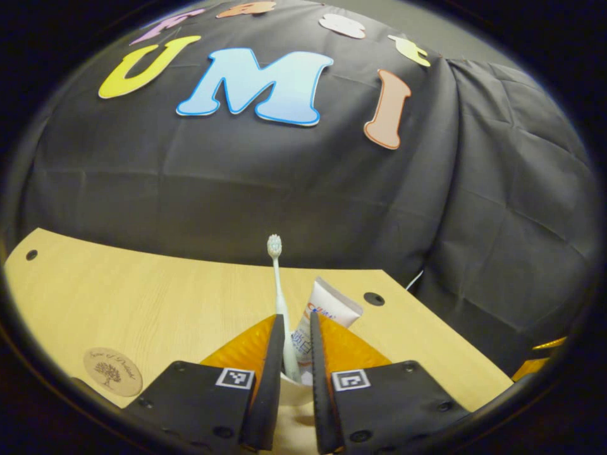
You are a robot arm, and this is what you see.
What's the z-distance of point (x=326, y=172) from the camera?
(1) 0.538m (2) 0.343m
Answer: 1
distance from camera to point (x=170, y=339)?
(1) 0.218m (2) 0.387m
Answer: 1
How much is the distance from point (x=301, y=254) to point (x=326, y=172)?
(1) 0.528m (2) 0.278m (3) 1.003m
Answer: 2
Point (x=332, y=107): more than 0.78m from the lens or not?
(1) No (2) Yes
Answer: 1
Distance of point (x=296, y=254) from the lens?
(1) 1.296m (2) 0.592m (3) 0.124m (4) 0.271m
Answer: 2
